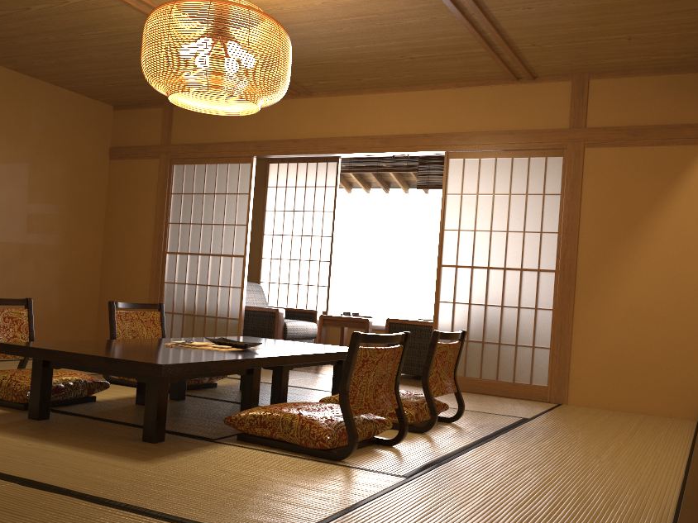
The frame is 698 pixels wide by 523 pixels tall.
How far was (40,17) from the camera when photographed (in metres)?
5.28

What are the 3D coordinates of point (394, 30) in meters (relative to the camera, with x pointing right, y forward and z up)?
(0.31, 4.98, 1.55)

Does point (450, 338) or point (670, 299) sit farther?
point (670, 299)

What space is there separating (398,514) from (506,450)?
1.32m

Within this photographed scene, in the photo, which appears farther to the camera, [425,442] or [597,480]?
[425,442]

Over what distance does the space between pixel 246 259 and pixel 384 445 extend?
374cm

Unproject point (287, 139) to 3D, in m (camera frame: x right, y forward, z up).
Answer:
(-0.56, 6.74, 1.11)

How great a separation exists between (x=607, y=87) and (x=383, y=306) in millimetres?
9559

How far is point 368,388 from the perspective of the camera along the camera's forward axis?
3.17 metres

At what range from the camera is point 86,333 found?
7.53 meters

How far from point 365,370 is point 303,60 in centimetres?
336

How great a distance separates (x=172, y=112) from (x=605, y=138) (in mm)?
4181

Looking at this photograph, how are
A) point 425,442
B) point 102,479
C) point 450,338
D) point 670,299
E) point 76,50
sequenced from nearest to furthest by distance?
1. point 102,479
2. point 425,442
3. point 450,338
4. point 670,299
5. point 76,50

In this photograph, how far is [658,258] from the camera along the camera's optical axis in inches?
205

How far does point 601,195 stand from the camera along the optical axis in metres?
5.43

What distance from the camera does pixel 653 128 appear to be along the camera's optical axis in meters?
5.29

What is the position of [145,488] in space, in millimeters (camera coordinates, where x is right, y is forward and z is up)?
(-677, 2437, -759)

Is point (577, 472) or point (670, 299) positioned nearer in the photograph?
point (577, 472)

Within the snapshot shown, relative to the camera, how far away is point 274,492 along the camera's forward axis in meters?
2.49

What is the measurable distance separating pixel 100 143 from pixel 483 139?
13.2 feet

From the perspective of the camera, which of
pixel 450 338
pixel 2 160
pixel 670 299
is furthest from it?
pixel 2 160

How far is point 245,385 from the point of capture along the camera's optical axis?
149 inches

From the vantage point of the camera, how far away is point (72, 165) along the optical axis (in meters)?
7.31
